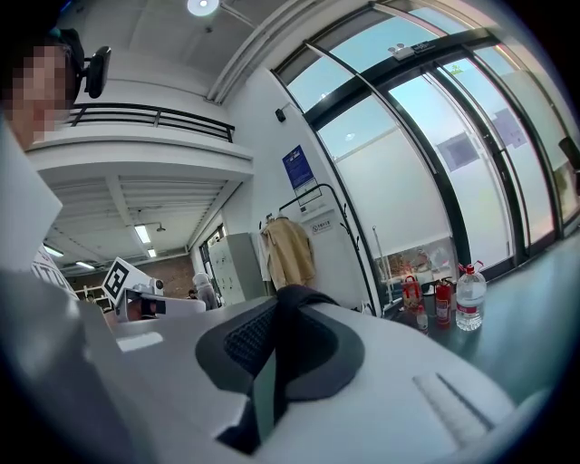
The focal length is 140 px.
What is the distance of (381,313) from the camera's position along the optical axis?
126.6 cm

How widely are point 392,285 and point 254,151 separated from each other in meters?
2.808

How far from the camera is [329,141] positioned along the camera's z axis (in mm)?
1638

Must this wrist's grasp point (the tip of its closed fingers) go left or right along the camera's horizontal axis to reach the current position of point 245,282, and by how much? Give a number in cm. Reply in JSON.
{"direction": "left", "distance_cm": 64.0}

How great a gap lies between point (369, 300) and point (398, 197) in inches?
43.33

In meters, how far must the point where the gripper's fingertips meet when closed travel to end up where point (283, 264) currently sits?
1.238

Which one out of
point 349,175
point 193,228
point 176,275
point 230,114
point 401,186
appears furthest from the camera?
point 176,275

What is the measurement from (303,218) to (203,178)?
1.917m

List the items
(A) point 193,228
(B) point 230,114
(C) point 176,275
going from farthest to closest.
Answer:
1. (C) point 176,275
2. (A) point 193,228
3. (B) point 230,114

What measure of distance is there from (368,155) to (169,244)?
6624 mm

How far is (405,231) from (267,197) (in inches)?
70.36

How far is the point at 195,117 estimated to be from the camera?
1.776 meters

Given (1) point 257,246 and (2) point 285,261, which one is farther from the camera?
(1) point 257,246

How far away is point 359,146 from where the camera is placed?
1.408m

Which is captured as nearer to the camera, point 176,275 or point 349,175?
point 349,175

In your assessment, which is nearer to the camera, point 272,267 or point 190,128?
point 272,267

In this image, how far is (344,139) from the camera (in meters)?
1.504

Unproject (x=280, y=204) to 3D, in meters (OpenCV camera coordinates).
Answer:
(-0.103, -0.328, 1.802)

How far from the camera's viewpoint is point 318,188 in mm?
1422

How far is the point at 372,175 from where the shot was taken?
4.489ft

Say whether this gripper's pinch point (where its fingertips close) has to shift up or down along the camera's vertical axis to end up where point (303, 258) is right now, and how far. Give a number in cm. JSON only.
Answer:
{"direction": "down", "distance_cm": 27.1}

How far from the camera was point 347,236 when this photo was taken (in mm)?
1315

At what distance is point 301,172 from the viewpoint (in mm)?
1531

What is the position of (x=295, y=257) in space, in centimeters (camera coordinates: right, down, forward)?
(8.2, 31.1, 145.3)

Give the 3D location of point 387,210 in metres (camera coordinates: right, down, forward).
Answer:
(1.088, -0.201, 1.309)

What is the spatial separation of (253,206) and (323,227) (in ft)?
4.097

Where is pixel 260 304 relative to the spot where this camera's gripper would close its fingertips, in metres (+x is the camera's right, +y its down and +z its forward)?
(-0.014, 0.004, -0.010)
